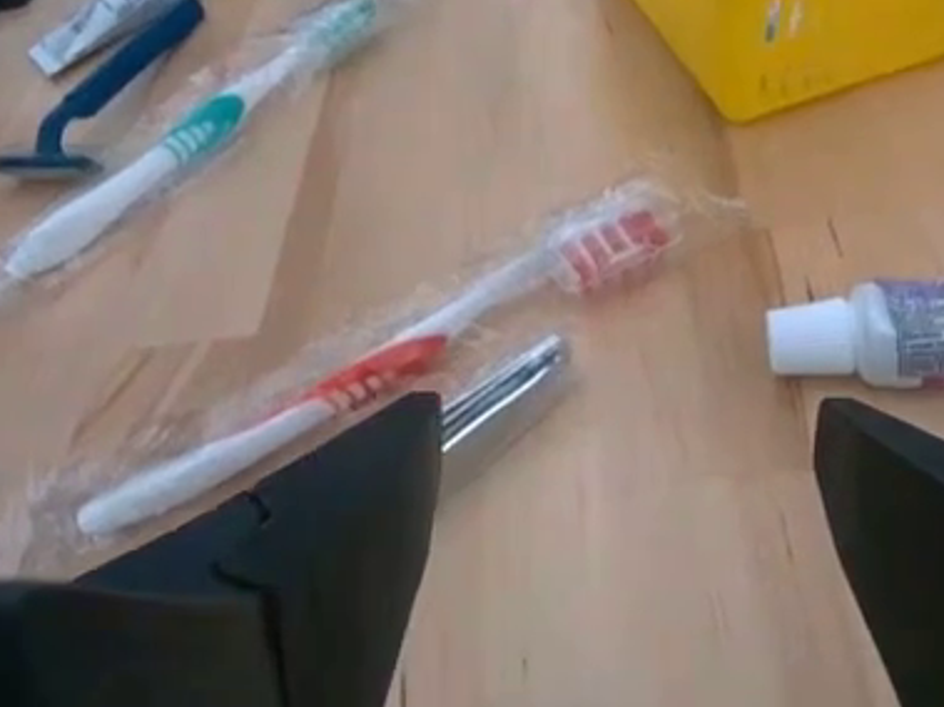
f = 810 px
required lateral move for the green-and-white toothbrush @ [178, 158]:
left
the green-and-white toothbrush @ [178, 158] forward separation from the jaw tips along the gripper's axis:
18 centimetres
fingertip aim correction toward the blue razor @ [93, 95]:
left 19 centimetres; up 2 centimetres
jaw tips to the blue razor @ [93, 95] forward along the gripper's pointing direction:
21 centimetres
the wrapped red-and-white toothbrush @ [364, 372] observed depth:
21 centimetres
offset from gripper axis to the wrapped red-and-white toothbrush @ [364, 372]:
left 6 centimetres; down 4 centimetres
